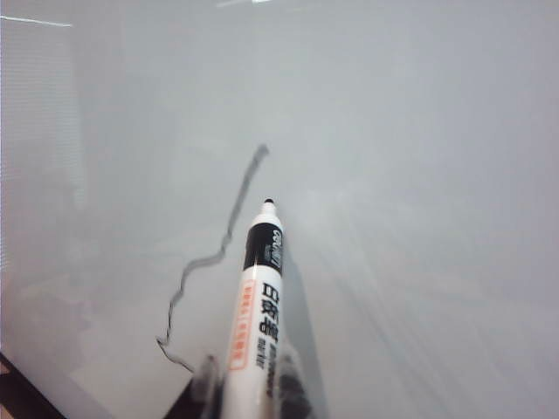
1. Give me the depth of the surface at x=265, y=312. Tell me briefly.
Roughly 0.104 m.
2. Which object lies further away from the lens, the surface at x=251, y=387 or the surface at x=5, y=51? Answer in a sentence.
The surface at x=5, y=51 is deeper.
3. What is the direct line distance between the surface at x=5, y=51 and the surface at x=265, y=312? Tell me briefly.
About 0.447 m apart.
4. the depth at the surface at x=251, y=328? Tell me briefly.
Depth: 0.099 m.
5. Along the viewing direction, how far away is the surface at x=272, y=405? Tell me briefly.
Close to 0.081 m.
